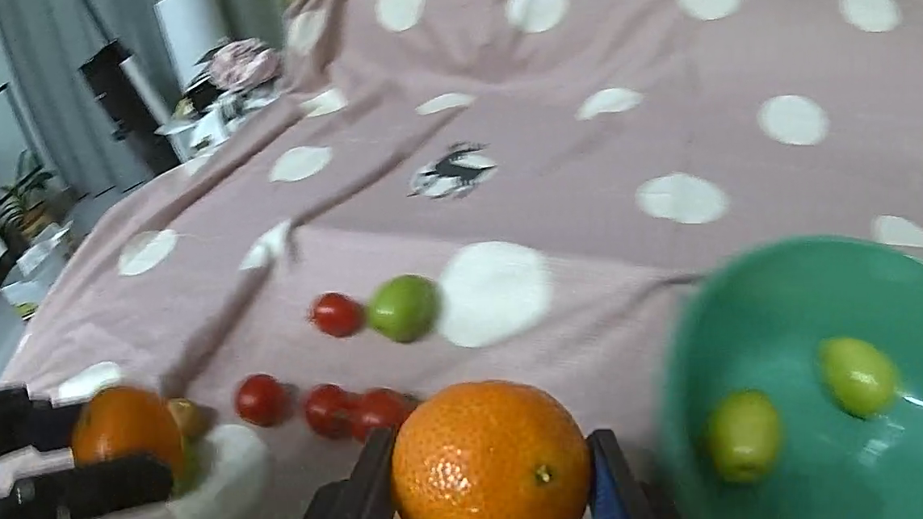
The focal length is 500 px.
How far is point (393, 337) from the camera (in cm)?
28.6
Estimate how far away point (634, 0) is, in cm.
46.4
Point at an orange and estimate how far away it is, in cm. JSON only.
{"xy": [492, 466], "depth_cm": 9.5}
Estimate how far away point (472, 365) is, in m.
0.27
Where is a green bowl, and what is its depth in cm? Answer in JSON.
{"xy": [882, 495], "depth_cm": 17.6}
